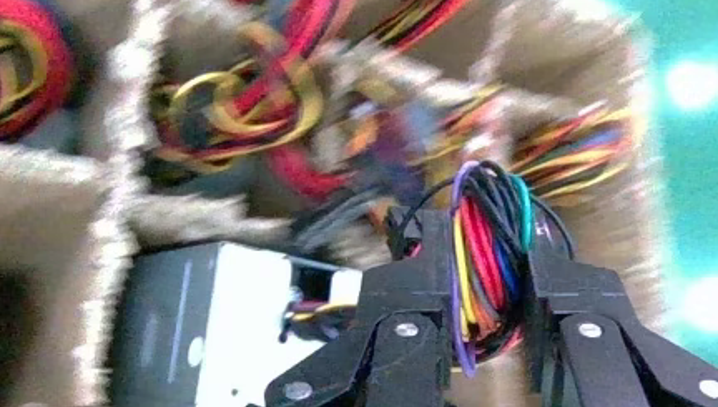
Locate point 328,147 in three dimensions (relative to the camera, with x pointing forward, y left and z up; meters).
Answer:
(0.338, 0.013, 0.026)

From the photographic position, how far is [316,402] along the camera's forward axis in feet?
0.322

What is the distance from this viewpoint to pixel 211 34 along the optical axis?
32.6 centimetres

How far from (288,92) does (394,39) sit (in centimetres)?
12.0

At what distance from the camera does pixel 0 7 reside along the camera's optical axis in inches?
10.35

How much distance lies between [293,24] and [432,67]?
150mm

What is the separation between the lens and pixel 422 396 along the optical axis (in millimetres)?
95

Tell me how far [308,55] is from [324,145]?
0.155 feet

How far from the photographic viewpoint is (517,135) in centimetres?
40.4

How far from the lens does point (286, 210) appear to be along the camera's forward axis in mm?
355

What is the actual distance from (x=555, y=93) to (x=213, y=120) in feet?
0.799

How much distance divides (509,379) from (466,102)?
140mm

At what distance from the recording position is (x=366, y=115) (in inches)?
13.11

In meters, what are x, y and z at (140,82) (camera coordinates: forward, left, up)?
(0.293, 0.083, 0.047)

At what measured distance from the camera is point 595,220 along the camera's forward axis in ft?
1.420

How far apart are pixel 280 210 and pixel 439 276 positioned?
0.773ft

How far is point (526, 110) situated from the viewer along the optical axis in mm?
391

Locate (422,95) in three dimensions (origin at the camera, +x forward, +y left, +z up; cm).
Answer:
(34.7, -3.1, 5.1)
